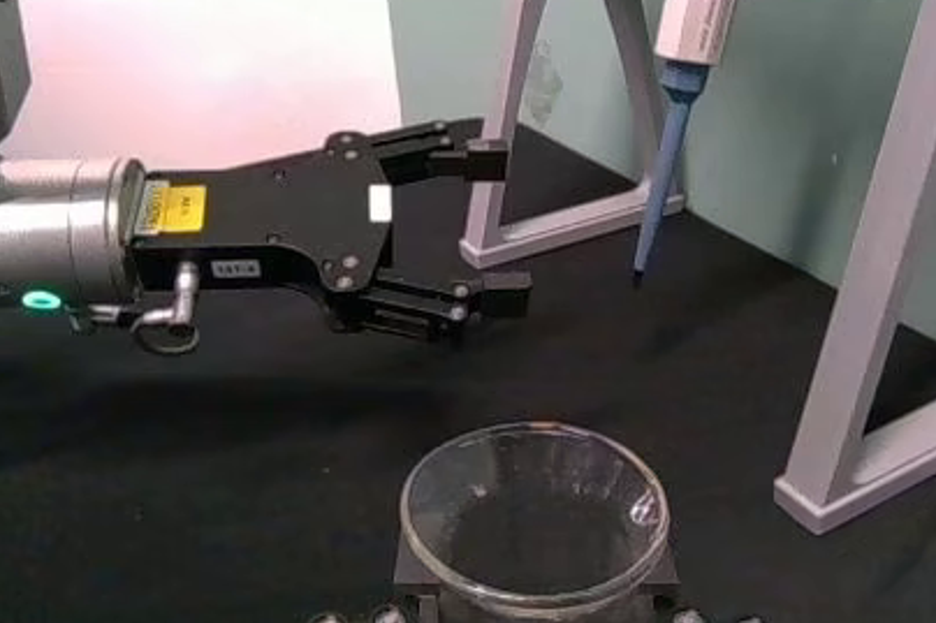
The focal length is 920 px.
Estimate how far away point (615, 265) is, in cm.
57.5
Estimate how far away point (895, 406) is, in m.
0.431
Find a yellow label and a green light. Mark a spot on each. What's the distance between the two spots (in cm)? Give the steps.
Yellow label: at (179, 204), depth ≈ 34.6 cm
Green light: at (40, 299), depth ≈ 33.7 cm
Difference in the image plane ≈ 6.1 cm
Depth difference = 34.6 - 33.7 = 0.9 cm
Total distance = √(difference in the image plane² + depth difference²) = √(6.1² + 0.9²) = 6.2 cm
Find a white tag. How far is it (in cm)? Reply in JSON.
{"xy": [376, 200], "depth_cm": 35.4}
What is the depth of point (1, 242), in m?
0.323
